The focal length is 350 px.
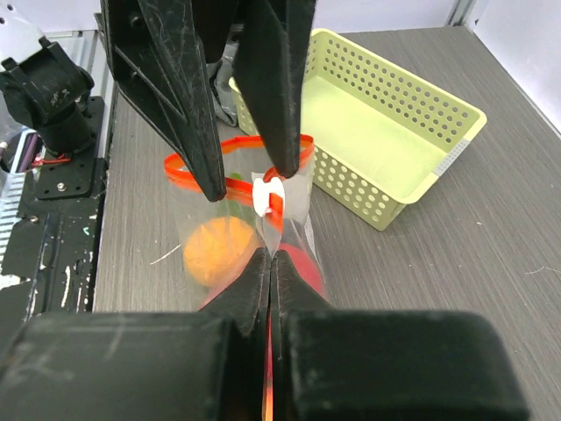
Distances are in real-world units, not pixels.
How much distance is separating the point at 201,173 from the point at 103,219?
34.6 cm

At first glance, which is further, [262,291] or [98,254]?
[98,254]

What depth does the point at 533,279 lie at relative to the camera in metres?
0.41

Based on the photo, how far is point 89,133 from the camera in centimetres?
49.1

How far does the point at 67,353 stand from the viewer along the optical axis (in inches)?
1.27

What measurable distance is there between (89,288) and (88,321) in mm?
417

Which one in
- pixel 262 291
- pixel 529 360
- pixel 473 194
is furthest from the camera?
pixel 473 194

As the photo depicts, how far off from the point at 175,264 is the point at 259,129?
278 mm

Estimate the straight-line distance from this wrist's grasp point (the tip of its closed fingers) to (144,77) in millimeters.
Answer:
97

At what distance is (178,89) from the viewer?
135mm

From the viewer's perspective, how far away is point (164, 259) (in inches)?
16.35

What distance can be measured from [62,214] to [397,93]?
50.3 cm

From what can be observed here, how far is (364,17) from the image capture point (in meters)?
0.73

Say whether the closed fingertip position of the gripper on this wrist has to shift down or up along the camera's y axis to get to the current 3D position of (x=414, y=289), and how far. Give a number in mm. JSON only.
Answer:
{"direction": "down", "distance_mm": 71}

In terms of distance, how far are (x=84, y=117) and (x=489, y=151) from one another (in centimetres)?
60.4

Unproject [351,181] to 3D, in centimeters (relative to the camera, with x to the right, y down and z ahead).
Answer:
(9.1, -4.0, 41.1)

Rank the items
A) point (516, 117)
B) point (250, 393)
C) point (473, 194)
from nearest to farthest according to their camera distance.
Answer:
point (250, 393) < point (473, 194) < point (516, 117)

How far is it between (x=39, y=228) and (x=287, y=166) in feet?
1.32

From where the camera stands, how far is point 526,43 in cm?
61.7

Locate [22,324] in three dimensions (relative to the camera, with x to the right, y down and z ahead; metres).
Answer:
(-0.273, 0.118, 0.367)

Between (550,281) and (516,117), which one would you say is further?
(516,117)

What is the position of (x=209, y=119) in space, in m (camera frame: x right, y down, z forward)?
(-0.027, -0.039, 0.140)

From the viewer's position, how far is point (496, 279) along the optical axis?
1.358ft

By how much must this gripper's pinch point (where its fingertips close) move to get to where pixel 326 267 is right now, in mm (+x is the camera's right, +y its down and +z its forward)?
(63, 47, 266)

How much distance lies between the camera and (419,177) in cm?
49.4

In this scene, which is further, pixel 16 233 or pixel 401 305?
pixel 16 233

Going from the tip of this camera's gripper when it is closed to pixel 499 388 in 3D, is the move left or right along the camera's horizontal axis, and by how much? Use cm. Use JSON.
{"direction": "right", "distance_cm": 2.2}
